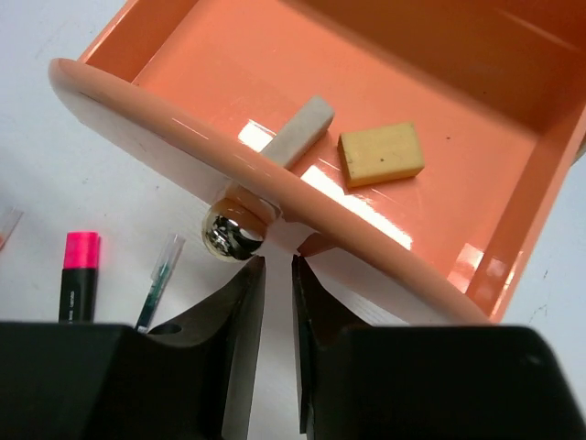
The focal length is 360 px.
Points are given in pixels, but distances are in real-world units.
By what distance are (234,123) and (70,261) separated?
23.0 centimetres

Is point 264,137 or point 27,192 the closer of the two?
point 264,137

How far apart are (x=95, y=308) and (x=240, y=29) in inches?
10.21

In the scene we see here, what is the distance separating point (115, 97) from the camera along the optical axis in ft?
0.306

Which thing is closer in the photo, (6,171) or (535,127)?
(535,127)

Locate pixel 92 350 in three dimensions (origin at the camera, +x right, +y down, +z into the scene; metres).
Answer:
(-0.018, 0.011, 0.033)

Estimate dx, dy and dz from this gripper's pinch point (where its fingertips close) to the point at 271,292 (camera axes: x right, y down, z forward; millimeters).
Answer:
(-13, 43, 167)

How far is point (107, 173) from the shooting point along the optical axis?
0.344m

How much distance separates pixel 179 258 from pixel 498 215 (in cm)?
25.6

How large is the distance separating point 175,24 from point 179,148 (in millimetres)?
110

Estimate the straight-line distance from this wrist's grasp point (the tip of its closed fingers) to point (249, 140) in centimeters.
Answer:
5.7

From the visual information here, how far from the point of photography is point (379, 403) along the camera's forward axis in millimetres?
30

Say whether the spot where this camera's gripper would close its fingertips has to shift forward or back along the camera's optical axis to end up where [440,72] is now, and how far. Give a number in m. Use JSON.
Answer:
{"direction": "forward", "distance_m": 0.021}

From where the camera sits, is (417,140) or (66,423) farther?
(417,140)

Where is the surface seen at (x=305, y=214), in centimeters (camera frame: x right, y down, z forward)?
(0.3, -0.3, 9.2)

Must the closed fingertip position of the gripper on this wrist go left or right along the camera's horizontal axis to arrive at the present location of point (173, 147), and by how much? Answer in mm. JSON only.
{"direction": "left", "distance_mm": 26}

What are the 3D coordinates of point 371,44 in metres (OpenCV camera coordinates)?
(0.038, -0.089, 0.175)

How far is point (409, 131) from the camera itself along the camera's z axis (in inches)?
6.00

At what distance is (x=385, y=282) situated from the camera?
106mm

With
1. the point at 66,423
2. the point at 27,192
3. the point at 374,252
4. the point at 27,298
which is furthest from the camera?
the point at 27,192

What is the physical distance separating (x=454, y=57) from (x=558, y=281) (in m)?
0.266

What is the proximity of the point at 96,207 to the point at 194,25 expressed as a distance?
226 mm

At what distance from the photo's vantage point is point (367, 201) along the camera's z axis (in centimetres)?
15.5

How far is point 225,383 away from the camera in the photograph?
6.5 centimetres

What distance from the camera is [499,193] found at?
158mm

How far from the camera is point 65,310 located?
0.966ft

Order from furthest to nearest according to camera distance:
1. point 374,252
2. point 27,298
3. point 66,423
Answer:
point 27,298, point 374,252, point 66,423
